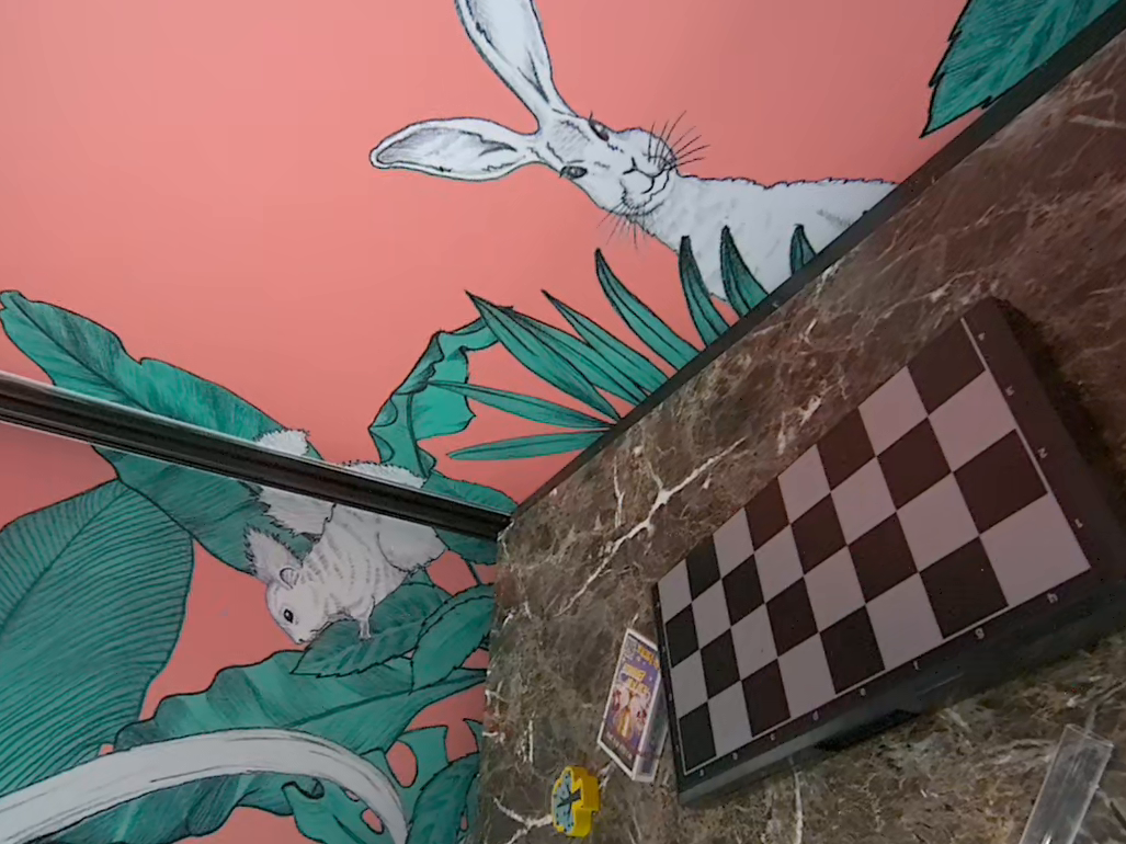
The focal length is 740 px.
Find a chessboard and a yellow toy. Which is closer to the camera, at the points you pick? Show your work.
Chessboard: at (934, 556), depth ~ 33.4 cm
Yellow toy: at (577, 798), depth ~ 59.1 cm
Depths: 33.4 < 59.1
Closer to the camera: chessboard
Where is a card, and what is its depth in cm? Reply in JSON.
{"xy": [627, 738], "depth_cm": 53.9}
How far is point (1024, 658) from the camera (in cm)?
30.1
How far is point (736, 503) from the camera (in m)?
0.518
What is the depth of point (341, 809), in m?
0.789
